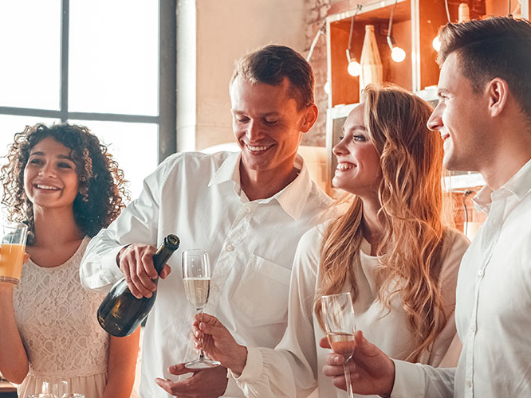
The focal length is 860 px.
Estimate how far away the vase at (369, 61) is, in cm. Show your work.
Opposite edges: (371, 24), (371, 85)
Actual size ~ 32.0 cm
Size in the image = 85 - 24 = 61 px
Distance = focal length * actual size / size in the image = 860 * 32.0 / 61 = 451.1 cm
